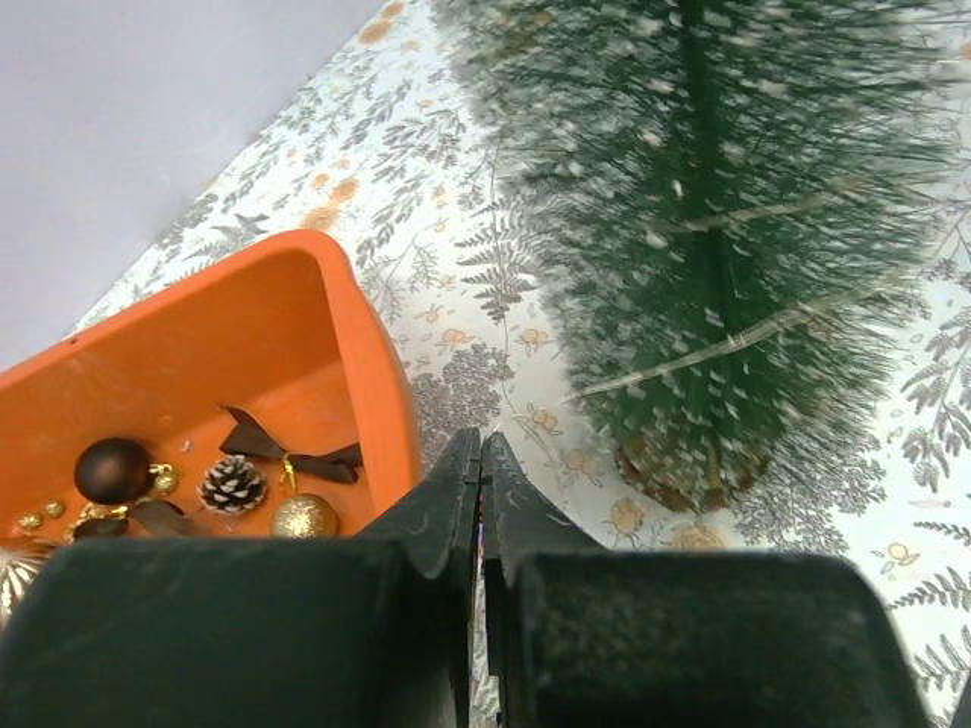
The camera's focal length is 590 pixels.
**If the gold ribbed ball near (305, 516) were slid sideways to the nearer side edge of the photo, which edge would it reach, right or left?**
left

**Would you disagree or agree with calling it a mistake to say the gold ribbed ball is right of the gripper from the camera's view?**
agree

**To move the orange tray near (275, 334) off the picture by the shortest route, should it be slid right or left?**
left

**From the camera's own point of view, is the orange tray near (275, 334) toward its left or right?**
left

